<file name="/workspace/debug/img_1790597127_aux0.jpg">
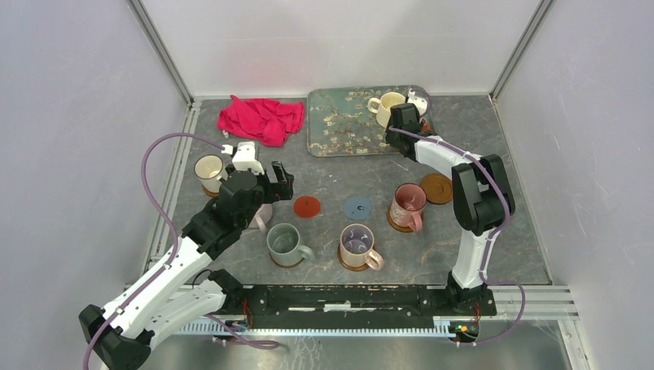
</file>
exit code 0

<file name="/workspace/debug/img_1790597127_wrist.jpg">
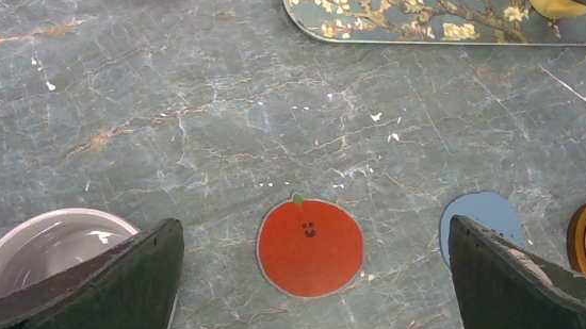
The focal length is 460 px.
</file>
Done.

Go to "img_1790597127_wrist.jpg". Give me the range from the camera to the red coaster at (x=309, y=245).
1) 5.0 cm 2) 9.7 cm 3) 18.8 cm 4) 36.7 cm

4

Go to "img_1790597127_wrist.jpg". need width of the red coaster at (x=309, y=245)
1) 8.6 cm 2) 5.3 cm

1

